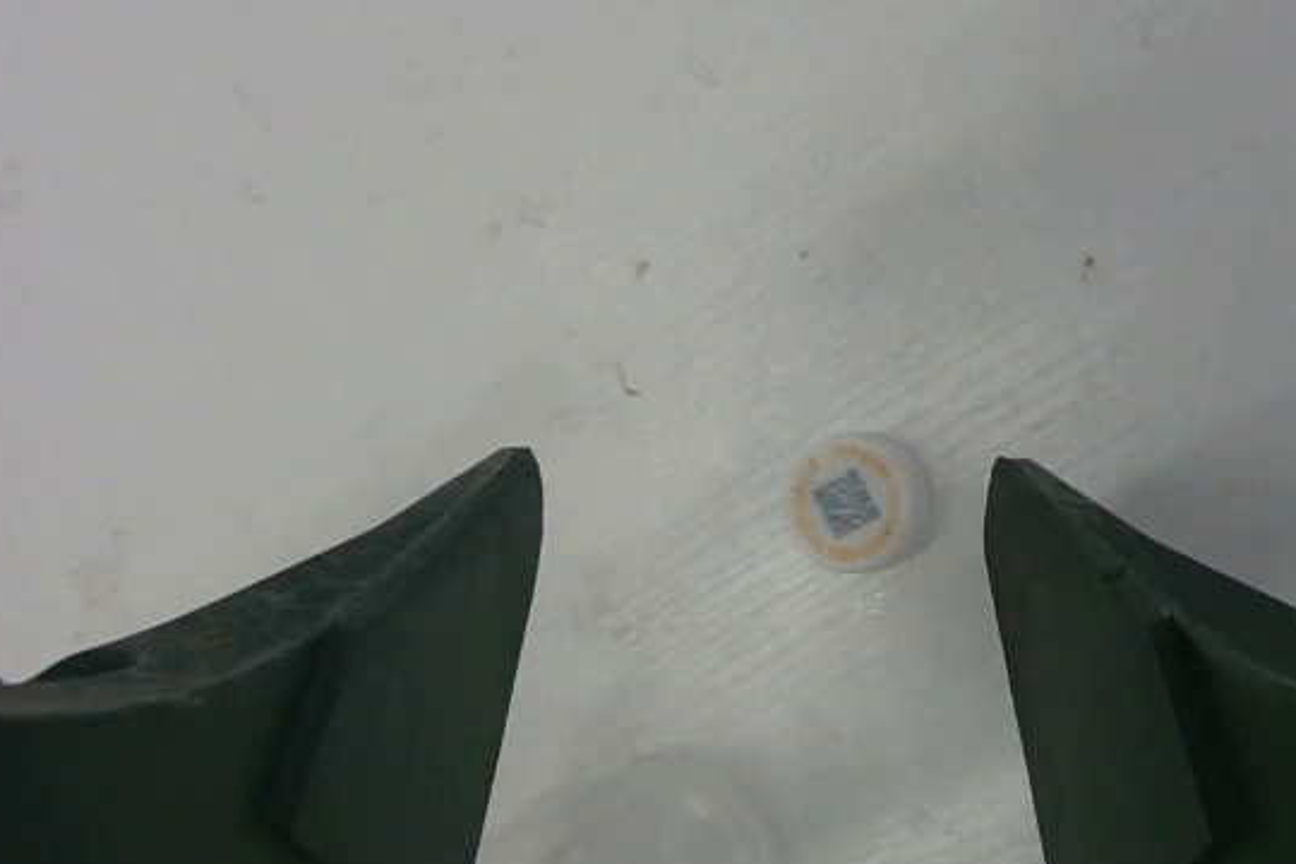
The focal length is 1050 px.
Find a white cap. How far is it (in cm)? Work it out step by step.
Pixel: (862, 486)
Edges: (793, 501), (930, 501)
Apparent size = 930 - 793 = 137 px
True size ≈ 3.1 cm
Depth = focal length · true size / apparent size = 1050 · 3.1 / 137 = 23.8 cm
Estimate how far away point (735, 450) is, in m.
0.244
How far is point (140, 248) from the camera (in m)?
0.326
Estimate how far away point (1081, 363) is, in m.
0.218
